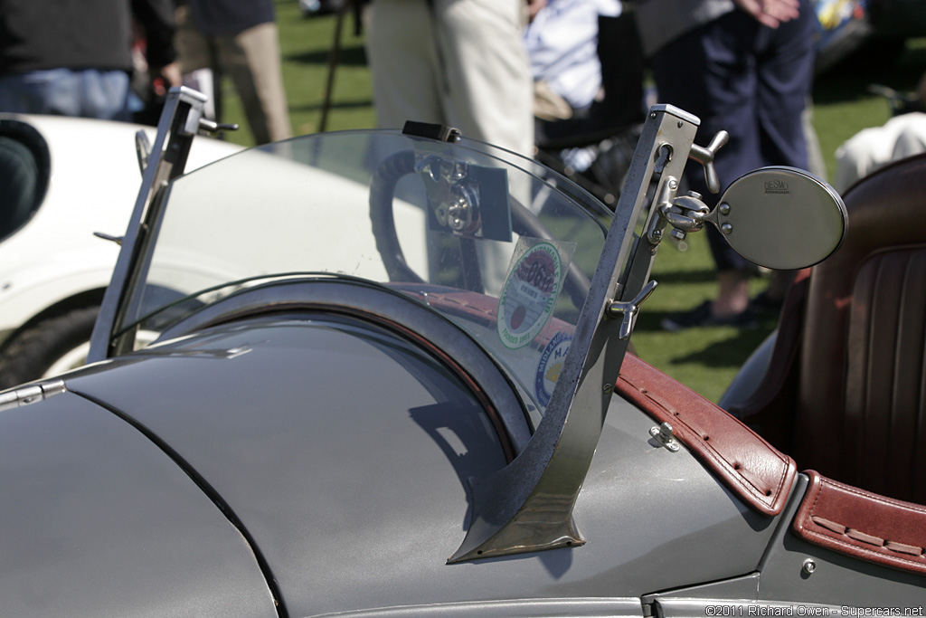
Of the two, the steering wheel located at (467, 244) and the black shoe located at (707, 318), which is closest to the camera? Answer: Closer: the steering wheel
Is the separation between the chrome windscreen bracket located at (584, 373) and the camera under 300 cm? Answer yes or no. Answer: yes
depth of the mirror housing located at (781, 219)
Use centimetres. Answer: Looks like 137.7 cm.
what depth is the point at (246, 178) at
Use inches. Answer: It's 76.6 in away.
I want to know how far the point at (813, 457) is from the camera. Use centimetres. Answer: 206.5 cm.
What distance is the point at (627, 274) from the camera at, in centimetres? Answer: Estimated at 139.7 cm.
